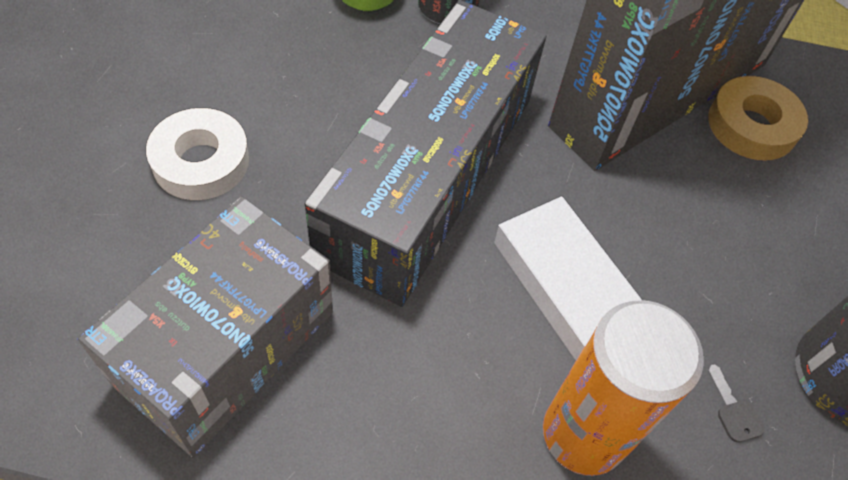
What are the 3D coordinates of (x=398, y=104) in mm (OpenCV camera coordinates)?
(-17, -91, 520)

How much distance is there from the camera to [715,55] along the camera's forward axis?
1.875ft

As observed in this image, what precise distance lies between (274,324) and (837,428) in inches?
14.25

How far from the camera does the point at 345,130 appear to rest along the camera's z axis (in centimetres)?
59.8

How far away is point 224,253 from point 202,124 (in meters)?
0.154

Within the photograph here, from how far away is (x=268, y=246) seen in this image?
0.458 meters

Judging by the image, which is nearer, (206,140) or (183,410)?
(183,410)

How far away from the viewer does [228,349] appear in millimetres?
422

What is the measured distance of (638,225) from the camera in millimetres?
569

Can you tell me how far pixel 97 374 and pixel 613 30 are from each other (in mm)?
394

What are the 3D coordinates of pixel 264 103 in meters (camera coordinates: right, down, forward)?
(-0.125, -0.107, 0.607)

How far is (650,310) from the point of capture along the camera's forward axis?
37.9 centimetres

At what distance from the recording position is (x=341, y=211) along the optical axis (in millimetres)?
471

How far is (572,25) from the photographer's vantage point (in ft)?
2.224

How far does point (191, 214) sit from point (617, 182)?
0.316m

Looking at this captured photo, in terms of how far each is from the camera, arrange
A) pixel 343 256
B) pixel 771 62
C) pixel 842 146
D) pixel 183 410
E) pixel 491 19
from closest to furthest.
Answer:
pixel 183 410
pixel 343 256
pixel 491 19
pixel 842 146
pixel 771 62

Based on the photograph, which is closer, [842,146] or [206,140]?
[206,140]

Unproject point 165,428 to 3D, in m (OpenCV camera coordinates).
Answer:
(-0.148, 0.108, 0.442)

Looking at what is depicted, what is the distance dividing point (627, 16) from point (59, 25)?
1.498 feet

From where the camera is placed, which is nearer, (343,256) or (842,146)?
(343,256)

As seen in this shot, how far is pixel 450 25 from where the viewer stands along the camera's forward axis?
0.563m

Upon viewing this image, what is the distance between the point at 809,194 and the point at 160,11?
54.7cm

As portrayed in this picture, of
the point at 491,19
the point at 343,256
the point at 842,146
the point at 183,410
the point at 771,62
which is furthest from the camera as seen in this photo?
the point at 771,62
